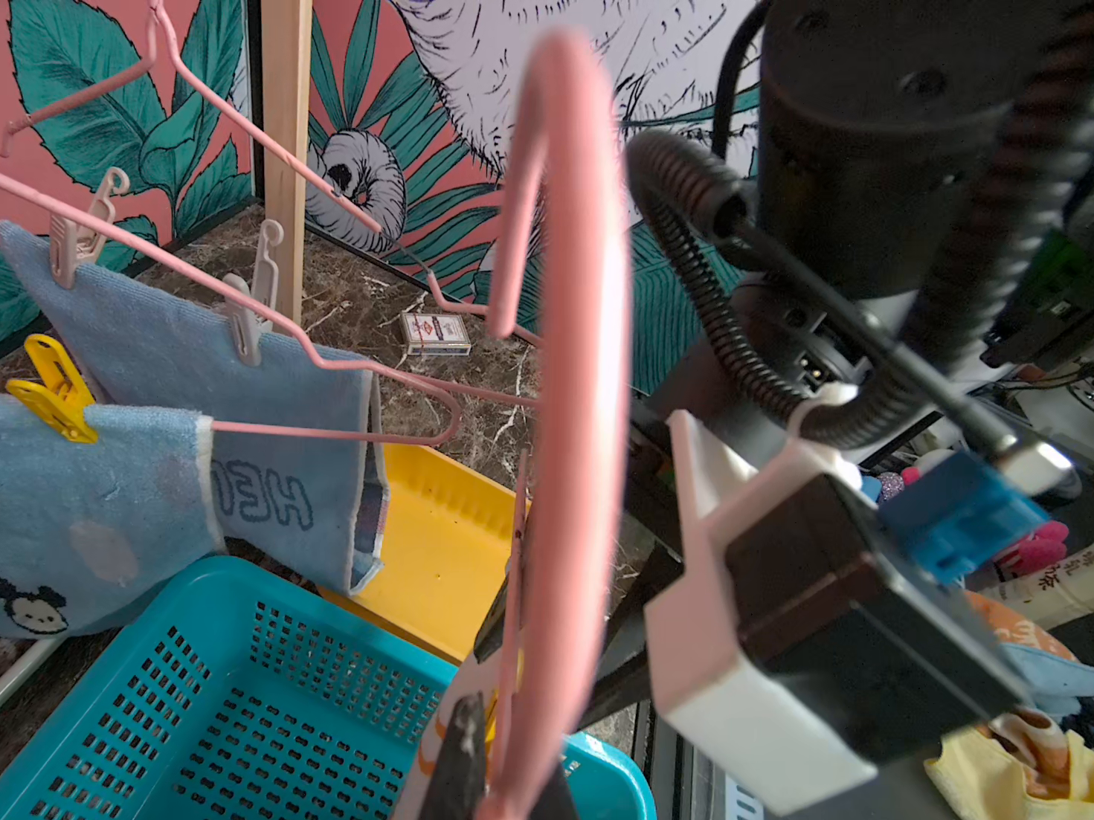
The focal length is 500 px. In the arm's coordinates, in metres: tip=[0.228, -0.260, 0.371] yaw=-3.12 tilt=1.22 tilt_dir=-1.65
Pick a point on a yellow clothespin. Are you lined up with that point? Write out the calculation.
Yellow clothespin: at (56, 401)
Spot straight below the gripper: (487, 715)
Offset right in the image: about -0.167 m
Offset up in the image: about 0.129 m
Image right, in the arm's axes = (cos(yaw), sin(yaw)) = (cos(-3.12), sin(-3.12)) = (-1.000, -0.022)
Image up, in the arm's axes = (-sin(yaw), cos(yaw)) = (0.022, -1.000)
Move = offset right * image right + offset up * image up = -0.167 * (-1.000, -0.022) + 0.129 * (0.022, -1.000) = (0.170, -0.125) m
Goal = tip + move = (0.228, -0.260) + (0.170, -0.125) = (0.398, -0.385) m
Distance to move = sqrt(0.170^2 + (-0.125)^2) = 0.211 m
Lined up (within 0.02 m)? 0.211 >= 0.02, so no
